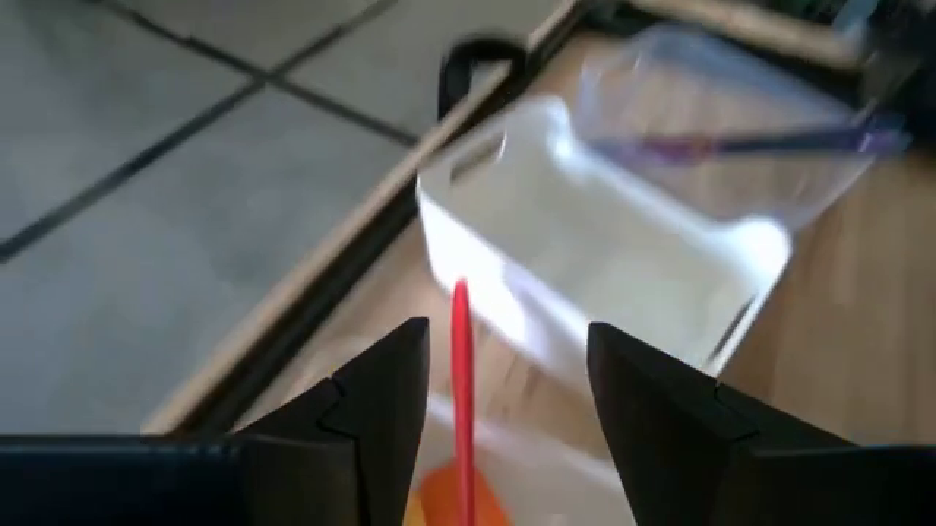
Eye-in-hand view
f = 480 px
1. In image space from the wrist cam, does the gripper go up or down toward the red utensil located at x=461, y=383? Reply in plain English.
To aim directly at the red utensil located at x=461, y=383, the end effector must shift, in its own camera frame, down.
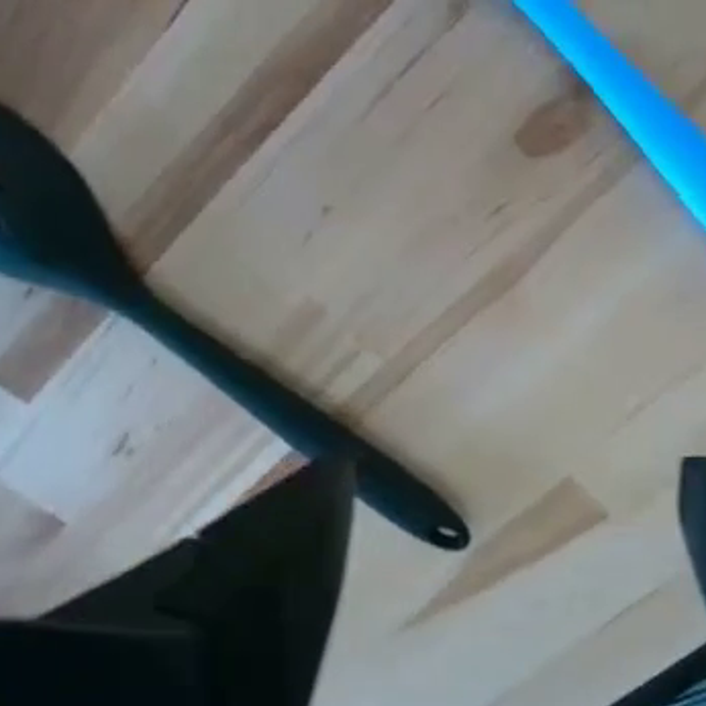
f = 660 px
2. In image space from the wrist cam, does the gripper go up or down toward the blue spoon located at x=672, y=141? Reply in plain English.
To aim directly at the blue spoon located at x=672, y=141, the end effector must shift, in its own camera frame, up.
